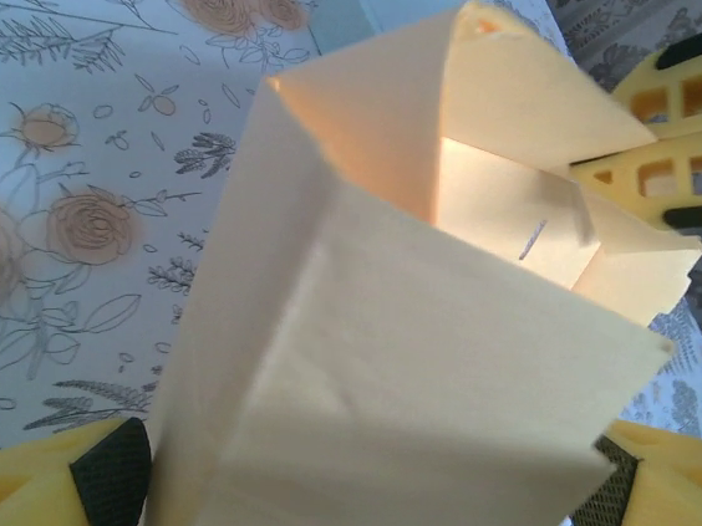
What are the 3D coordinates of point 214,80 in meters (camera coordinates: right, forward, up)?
(-0.063, 0.222, 0.084)

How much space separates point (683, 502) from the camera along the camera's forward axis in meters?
0.061

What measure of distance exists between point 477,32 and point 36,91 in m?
0.167

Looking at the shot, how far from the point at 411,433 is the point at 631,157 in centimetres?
11.8

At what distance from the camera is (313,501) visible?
0.068m

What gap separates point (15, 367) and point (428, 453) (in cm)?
13.1

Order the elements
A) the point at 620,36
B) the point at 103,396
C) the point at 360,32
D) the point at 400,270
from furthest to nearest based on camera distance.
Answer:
the point at 620,36 > the point at 360,32 > the point at 103,396 > the point at 400,270

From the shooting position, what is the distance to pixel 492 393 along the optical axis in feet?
0.202

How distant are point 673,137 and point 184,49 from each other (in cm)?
19.5

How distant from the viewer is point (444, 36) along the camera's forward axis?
62mm

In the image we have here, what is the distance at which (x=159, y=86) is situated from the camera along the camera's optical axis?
0.202m

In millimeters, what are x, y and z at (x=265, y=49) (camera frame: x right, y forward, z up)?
(-44, 250, 111)

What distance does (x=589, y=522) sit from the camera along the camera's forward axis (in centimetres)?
8.4

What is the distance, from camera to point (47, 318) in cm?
14.8

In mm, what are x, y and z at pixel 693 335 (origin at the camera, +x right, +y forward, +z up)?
(351, 497, -74)

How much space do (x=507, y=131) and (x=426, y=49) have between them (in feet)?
0.204

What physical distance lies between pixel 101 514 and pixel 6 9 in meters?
0.185

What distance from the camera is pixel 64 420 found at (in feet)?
0.464

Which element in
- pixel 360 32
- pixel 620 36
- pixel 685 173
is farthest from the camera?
pixel 620 36

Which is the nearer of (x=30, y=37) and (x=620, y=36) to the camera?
(x=30, y=37)

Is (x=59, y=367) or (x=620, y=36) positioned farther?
(x=620, y=36)

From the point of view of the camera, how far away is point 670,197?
13.2 centimetres

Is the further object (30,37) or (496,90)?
(30,37)
